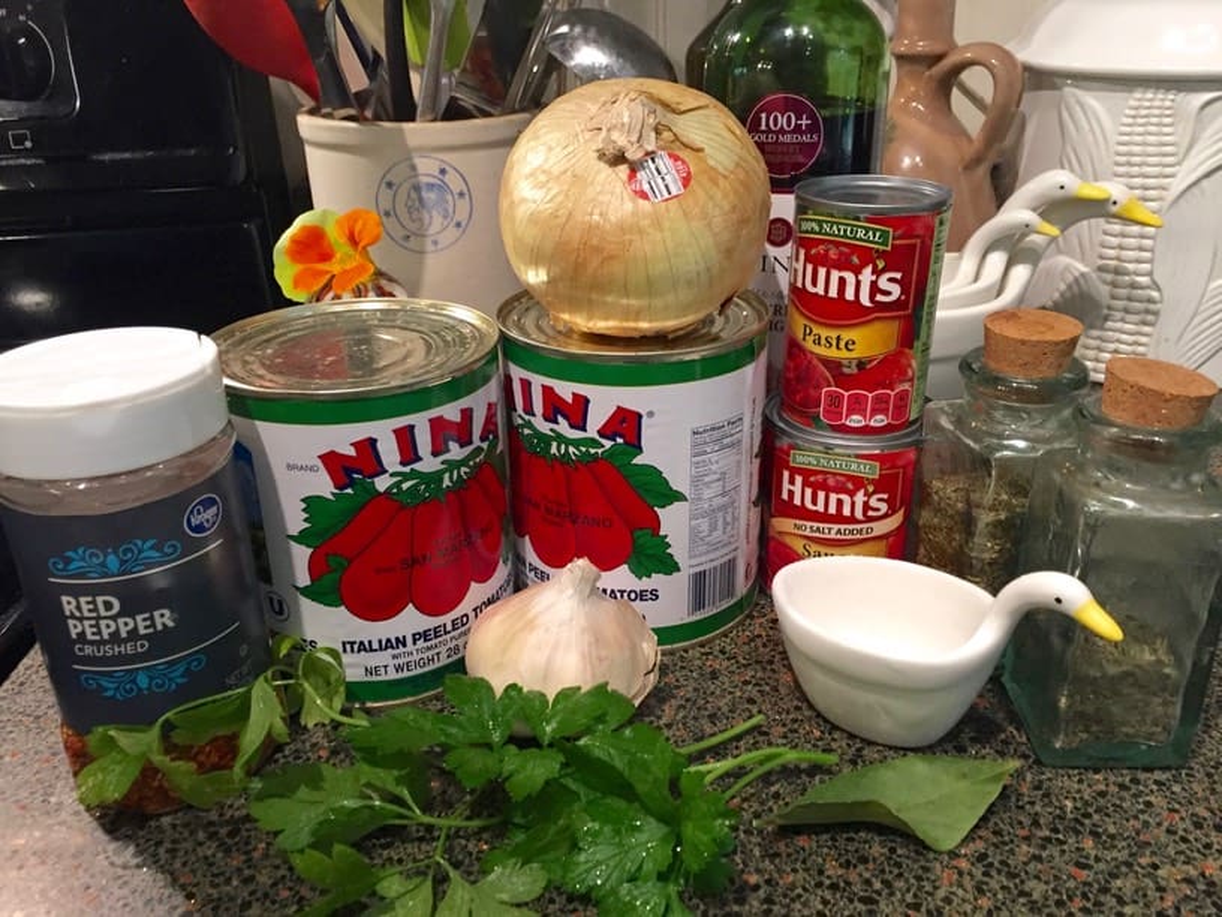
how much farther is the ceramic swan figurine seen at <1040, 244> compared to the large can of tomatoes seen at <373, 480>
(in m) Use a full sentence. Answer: Depth-wise, the ceramic swan figurine seen at <1040, 244> exceeds the large can of tomatoes seen at <373, 480> by 0.134 metres.
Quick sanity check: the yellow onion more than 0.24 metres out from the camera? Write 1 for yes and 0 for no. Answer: 1
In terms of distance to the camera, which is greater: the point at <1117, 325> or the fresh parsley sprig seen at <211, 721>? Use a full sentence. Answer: Of the two, the point at <1117, 325> and the fresh parsley sprig seen at <211, 721>, the farther is the point at <1117, 325>.
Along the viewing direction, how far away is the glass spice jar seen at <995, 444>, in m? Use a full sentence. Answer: The glass spice jar seen at <995, 444> lies at roughly 0.590 metres from the camera.
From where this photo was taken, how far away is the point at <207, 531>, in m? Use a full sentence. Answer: From the viewpoint of this photo, the point at <207, 531> is 0.512 metres away.
